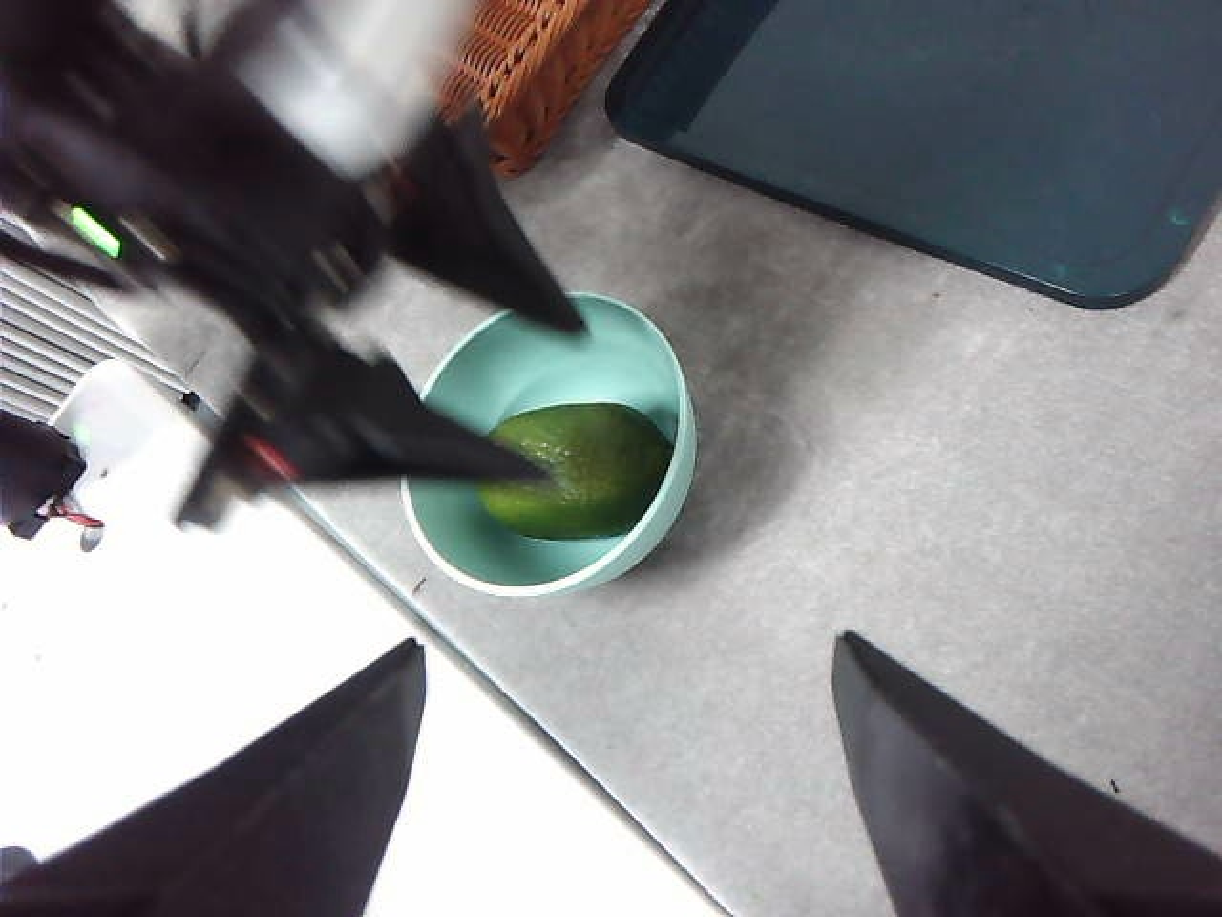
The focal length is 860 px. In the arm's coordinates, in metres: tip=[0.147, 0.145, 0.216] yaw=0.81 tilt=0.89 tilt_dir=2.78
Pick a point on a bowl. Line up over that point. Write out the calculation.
Bowl: pixel (608, 360)
Spot straight below the gripper: (883, 773)
Gap right in the image ≈ -0.088 m
Gap up in the image ≈ 0.162 m
Image right, in the arm's axes = (cos(yaw), sin(yaw)) = (cos(0.81), sin(0.81)) = (0.689, 0.724)
Image up, in the arm's axes = (-sin(yaw), cos(yaw)) = (-0.724, 0.689)
Move = gap right · image right + gap up · image up = -0.088 · (0.689, 0.724) + 0.162 · (-0.724, 0.689) = (-0.178, 0.048) m
Target = tip + move = (0.147, 0.145) + (-0.178, 0.048) = (-0.031, 0.193) m
Distance to move = √((-0.178)² + 0.048²) = 0.184 m
Lined up before the move (within 0.02 m)? 0.184 ≥ 0.02, so no
